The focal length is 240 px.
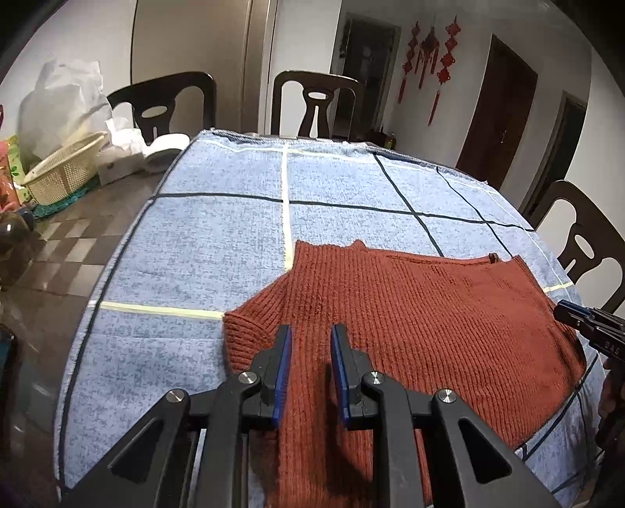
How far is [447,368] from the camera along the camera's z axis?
0.130m

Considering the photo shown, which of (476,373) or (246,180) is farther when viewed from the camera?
(246,180)

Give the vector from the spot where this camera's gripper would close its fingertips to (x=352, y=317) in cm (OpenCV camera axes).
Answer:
(2.8, -0.3, 2.2)

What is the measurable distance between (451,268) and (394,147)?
3140 millimetres

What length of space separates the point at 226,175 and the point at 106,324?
23.1 cm

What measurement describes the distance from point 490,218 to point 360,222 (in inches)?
11.28

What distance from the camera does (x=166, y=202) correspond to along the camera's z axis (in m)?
0.235

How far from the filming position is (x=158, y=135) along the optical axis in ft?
1.792

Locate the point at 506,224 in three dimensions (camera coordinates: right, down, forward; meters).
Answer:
(0.372, -0.084, 0.336)

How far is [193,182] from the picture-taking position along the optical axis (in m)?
0.263

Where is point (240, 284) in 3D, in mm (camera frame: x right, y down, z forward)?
(-52, 12, 175)

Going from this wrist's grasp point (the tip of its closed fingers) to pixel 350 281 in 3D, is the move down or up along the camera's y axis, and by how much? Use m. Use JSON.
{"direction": "up", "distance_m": 0.025}

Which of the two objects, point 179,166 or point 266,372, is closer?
point 266,372

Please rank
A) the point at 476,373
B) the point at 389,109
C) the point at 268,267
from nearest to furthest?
the point at 476,373, the point at 268,267, the point at 389,109

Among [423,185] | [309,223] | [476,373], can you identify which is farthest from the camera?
[423,185]

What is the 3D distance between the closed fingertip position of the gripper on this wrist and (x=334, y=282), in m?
0.052

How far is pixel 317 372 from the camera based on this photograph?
0.123m

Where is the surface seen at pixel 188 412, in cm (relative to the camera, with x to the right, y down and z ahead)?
(-3.9, 4.6, 6.0)

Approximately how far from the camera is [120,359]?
0.376ft

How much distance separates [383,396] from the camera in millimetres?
69

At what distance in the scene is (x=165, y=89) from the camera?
47.0cm

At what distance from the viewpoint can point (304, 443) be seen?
0.302ft

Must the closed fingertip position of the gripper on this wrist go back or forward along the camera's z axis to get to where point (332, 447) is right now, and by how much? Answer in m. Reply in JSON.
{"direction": "back", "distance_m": 0.038}

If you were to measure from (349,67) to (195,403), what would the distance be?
11.681 ft

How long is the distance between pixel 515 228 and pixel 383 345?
1.360 ft

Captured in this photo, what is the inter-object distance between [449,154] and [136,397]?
8.702 feet
